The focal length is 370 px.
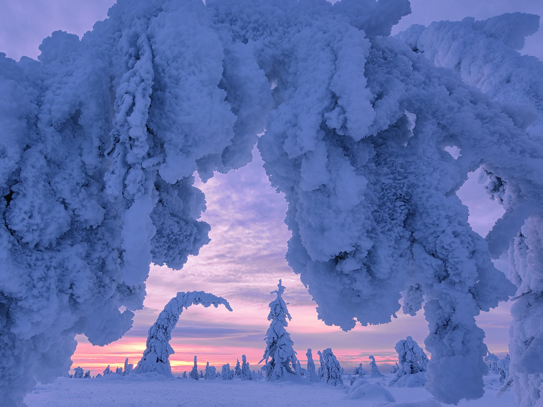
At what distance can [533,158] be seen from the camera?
399cm

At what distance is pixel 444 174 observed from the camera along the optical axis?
12.0 ft

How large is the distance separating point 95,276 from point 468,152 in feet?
12.2

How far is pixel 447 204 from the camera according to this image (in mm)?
3546

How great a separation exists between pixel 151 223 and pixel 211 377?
3489 centimetres

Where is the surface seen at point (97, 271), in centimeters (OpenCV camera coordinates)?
(-170, 66, 333)

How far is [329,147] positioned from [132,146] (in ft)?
5.93

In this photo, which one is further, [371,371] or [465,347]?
[371,371]

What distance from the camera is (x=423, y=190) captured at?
11.8ft

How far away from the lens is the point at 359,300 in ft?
11.4

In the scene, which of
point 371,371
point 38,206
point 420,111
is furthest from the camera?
point 371,371

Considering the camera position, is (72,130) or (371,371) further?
(371,371)

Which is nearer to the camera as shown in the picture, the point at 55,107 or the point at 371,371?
the point at 55,107

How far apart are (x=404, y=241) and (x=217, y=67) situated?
89.5 inches

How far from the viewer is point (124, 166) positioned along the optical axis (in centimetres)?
333

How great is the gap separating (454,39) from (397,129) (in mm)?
3775

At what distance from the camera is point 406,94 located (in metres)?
3.81

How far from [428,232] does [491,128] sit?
122 centimetres

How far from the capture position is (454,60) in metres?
6.76

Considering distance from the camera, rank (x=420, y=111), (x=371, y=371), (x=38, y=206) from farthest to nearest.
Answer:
(x=371, y=371), (x=420, y=111), (x=38, y=206)

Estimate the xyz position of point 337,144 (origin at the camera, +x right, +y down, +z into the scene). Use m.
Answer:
(0.56, -0.53, 3.61)

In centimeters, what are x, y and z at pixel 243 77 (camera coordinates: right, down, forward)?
(-30, -117, 358)

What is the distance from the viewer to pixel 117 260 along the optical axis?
345 cm
